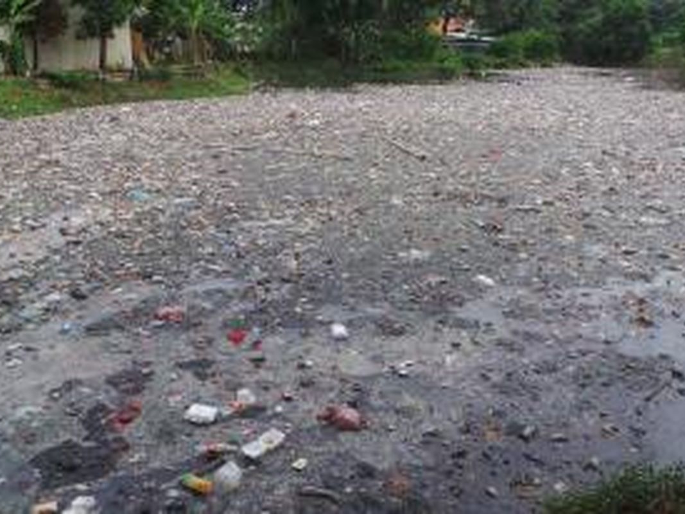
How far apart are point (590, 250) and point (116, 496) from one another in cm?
538

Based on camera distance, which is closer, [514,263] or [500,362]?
[500,362]

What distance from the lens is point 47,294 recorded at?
26.5 ft

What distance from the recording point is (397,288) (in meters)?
8.23

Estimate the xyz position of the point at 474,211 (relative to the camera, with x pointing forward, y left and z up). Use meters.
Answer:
(10.65, -1.27, 0.44)

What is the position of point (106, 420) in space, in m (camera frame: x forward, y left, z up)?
(5.93, 1.26, -0.87)

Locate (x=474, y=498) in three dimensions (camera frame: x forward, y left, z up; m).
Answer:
(5.18, -0.62, -1.13)

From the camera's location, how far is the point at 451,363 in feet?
22.3

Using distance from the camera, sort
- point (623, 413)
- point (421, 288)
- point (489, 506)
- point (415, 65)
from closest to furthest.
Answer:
point (489, 506) < point (623, 413) < point (421, 288) < point (415, 65)

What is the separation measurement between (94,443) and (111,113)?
1444 cm

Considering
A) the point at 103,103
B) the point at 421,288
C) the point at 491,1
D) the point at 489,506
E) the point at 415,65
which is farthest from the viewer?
the point at 491,1

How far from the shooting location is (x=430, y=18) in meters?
34.2

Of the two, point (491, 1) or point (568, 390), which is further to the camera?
point (491, 1)

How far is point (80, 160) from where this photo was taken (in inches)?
532

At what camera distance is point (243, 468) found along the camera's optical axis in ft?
17.5

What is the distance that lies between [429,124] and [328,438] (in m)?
12.2

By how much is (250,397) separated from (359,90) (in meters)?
20.5

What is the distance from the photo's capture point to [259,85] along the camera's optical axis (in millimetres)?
27050

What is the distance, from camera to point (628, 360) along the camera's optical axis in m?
6.96

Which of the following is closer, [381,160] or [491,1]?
[381,160]

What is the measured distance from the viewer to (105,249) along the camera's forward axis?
30.2 ft

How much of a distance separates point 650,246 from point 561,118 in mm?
9938

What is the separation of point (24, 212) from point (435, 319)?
475cm
